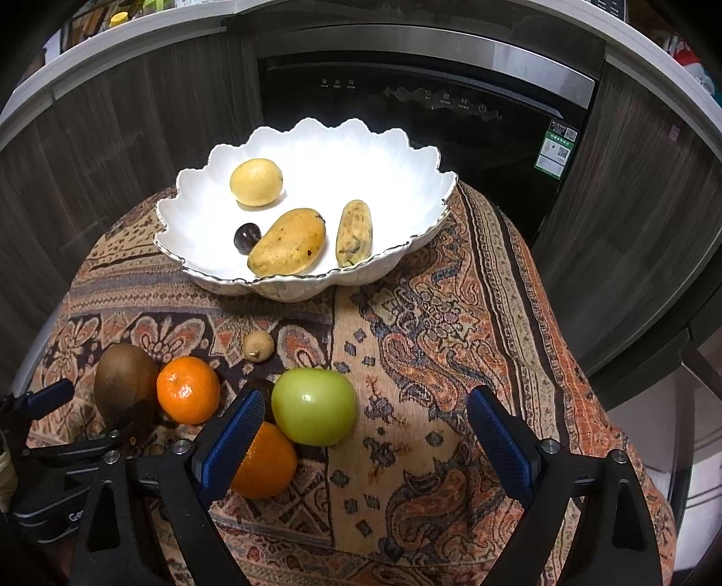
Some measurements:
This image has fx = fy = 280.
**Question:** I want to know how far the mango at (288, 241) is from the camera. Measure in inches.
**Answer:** 8 in.

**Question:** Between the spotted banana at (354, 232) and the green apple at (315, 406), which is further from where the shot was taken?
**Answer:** The spotted banana.

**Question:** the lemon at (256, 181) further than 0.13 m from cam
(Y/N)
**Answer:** Y.

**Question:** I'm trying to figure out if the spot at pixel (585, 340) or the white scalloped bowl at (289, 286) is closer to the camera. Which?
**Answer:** The white scalloped bowl at (289, 286).

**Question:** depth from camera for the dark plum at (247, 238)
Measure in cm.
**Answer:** 23 cm.

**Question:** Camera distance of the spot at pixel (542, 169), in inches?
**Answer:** 12 in.

